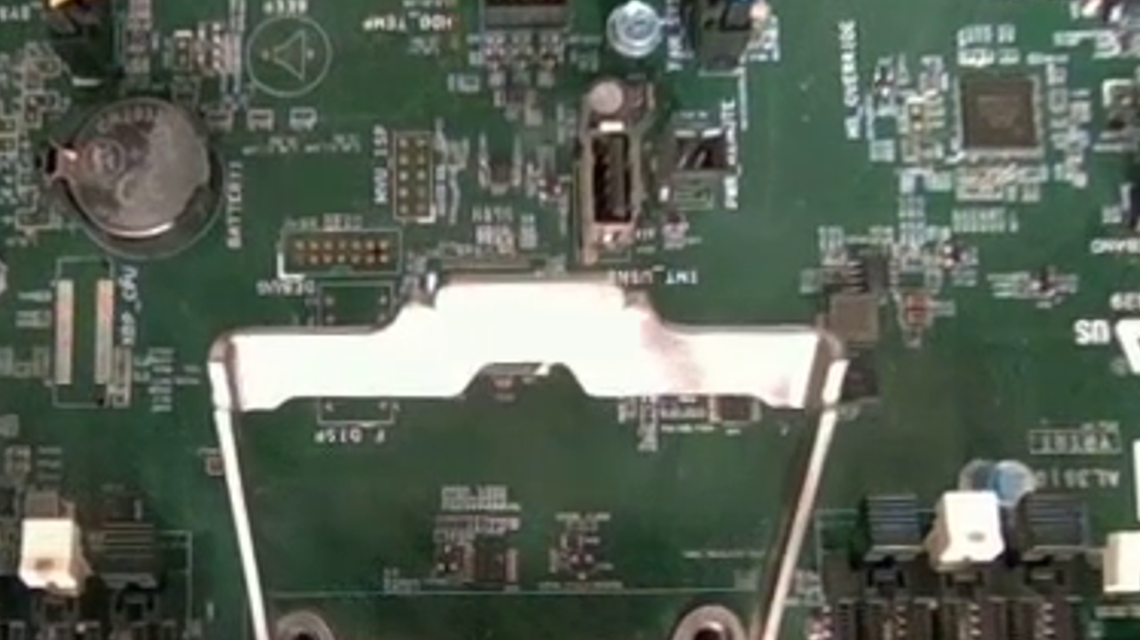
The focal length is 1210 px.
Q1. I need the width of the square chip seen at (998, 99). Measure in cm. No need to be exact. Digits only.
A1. 1

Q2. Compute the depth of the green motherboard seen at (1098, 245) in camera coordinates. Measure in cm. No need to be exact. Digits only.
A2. 17

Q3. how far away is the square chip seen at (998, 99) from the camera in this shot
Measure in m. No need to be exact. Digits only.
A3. 0.17

